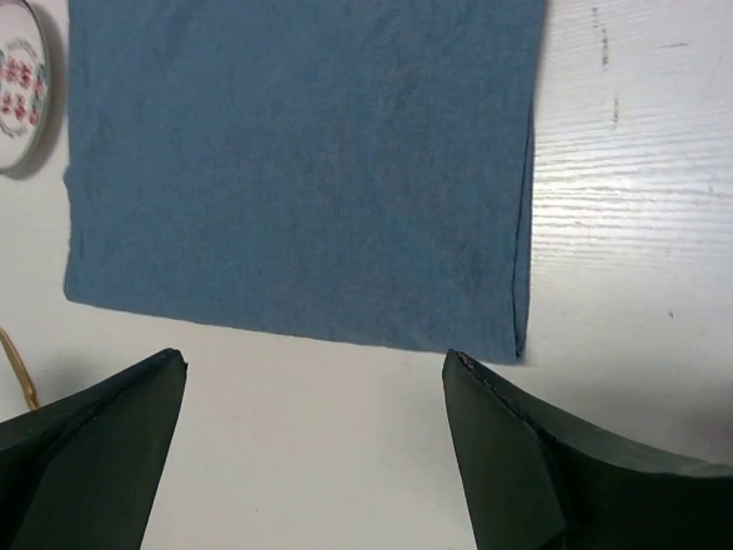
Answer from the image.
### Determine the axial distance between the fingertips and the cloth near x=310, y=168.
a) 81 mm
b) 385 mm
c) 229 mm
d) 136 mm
c)

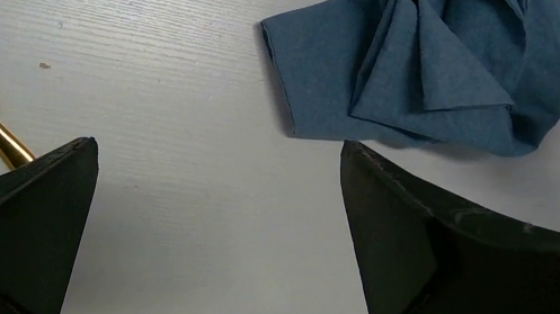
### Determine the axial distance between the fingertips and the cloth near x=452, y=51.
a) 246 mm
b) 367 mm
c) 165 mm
c)

